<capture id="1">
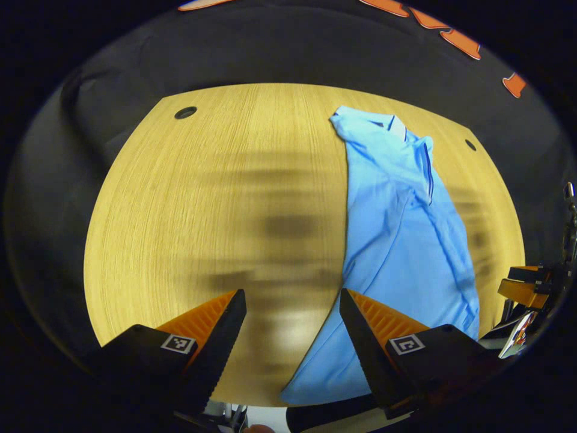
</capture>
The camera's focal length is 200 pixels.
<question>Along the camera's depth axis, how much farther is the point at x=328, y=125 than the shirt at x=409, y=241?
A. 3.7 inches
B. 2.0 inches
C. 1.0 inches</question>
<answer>A.</answer>
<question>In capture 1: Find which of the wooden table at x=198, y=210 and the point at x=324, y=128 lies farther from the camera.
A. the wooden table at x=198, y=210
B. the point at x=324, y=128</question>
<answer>B.</answer>
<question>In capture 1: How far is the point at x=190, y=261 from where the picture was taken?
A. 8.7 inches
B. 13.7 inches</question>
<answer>A.</answer>
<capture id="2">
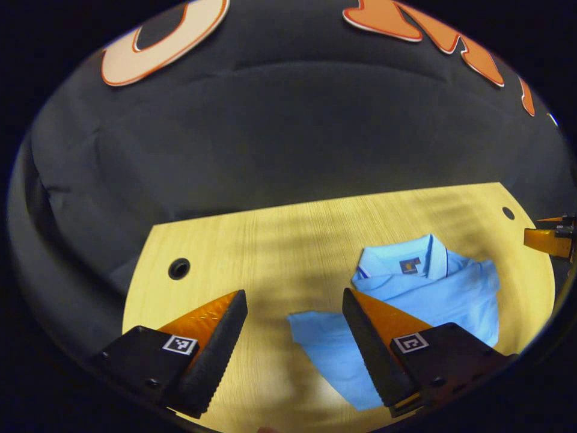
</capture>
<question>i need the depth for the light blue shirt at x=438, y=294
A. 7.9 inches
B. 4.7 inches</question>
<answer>A.</answer>
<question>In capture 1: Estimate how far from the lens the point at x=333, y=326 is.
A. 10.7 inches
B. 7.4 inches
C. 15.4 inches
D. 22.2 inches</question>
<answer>B.</answer>
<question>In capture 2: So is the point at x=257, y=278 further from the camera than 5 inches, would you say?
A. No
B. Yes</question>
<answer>B.</answer>
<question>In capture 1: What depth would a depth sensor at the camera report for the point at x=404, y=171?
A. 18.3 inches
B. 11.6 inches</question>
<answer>B.</answer>
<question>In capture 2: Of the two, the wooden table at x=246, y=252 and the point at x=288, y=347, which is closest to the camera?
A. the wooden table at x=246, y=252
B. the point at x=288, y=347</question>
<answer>B.</answer>
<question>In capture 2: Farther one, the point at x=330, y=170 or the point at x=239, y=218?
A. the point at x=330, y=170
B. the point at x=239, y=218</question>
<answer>B.</answer>
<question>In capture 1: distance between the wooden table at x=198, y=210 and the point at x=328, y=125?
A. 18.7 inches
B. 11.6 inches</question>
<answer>B.</answer>
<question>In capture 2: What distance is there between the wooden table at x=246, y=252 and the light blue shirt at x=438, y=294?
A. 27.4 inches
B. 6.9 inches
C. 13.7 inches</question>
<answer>C.</answer>
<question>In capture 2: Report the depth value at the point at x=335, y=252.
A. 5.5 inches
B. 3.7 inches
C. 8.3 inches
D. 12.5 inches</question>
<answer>D.</answer>
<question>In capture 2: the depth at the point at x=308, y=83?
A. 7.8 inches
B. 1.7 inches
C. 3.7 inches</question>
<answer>A.</answer>
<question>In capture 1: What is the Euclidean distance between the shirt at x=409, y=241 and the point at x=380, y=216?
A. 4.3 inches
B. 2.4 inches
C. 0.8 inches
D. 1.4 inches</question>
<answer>B.</answer>
